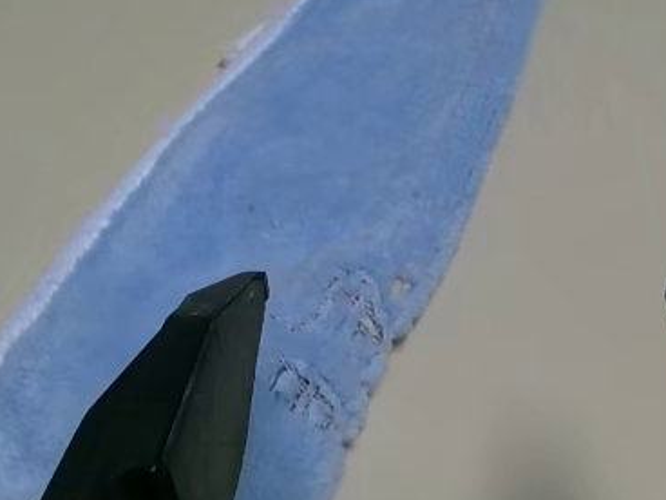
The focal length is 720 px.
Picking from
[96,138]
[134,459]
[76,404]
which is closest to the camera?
[134,459]

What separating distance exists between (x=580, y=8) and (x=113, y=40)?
0.216m

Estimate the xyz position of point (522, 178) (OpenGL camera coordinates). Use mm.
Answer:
(68, 26, -251)

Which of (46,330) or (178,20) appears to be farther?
(178,20)

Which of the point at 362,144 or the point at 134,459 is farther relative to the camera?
the point at 362,144

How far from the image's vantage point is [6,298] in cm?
22.6

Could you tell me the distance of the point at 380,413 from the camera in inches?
7.67

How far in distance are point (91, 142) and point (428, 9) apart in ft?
0.512

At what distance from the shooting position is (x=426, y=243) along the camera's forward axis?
227mm

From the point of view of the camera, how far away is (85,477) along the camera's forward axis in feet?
0.253

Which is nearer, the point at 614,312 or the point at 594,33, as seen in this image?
the point at 614,312

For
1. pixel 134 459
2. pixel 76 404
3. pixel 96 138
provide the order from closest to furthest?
pixel 134 459 < pixel 76 404 < pixel 96 138

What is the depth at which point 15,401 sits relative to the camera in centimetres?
19.7

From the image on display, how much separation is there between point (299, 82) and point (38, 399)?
15.1cm

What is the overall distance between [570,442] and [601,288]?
0.054 meters

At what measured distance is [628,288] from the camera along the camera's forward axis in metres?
0.216

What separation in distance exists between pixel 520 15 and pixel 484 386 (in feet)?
0.628

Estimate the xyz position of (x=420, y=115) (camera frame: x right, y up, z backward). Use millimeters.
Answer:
(34, 51, -268)

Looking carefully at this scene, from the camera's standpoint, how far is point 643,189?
24.4 centimetres

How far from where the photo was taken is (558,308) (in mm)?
213

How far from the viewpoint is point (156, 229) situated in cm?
23.4

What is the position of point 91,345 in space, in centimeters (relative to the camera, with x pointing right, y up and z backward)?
(-6.6, -2.6, -20.5)

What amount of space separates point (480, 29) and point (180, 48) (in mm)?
132
